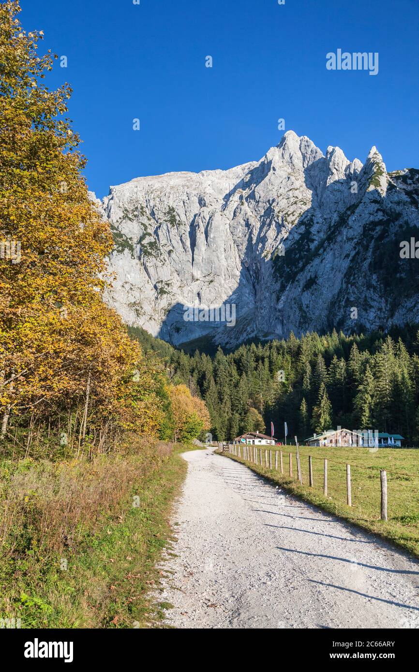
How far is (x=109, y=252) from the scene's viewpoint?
44.9 feet

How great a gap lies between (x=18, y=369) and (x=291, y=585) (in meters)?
7.83

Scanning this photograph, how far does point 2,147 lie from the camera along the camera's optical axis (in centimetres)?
1120

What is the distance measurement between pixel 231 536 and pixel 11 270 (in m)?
10.2

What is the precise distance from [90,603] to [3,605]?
1.25m

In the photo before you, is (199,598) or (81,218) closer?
(199,598)

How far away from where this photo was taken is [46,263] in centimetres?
1114

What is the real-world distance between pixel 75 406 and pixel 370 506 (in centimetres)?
1325

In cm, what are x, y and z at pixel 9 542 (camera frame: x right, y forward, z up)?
(-379, 661, -392)

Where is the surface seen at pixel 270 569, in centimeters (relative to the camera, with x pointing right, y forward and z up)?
(129, 737, -494)

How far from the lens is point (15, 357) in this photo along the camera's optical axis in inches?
341

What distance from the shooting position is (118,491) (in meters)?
11.4

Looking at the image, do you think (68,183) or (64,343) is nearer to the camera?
(64,343)

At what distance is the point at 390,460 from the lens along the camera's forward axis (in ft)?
112

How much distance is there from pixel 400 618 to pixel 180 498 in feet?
42.9

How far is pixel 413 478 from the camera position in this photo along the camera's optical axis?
22.1m

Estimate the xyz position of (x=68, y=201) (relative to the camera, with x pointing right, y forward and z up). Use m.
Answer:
(-5.52, 13.66, 5.27)

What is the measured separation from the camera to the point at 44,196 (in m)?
11.4

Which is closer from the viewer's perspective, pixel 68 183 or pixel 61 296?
pixel 61 296

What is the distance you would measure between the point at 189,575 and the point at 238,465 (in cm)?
3173

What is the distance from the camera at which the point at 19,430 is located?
527 inches
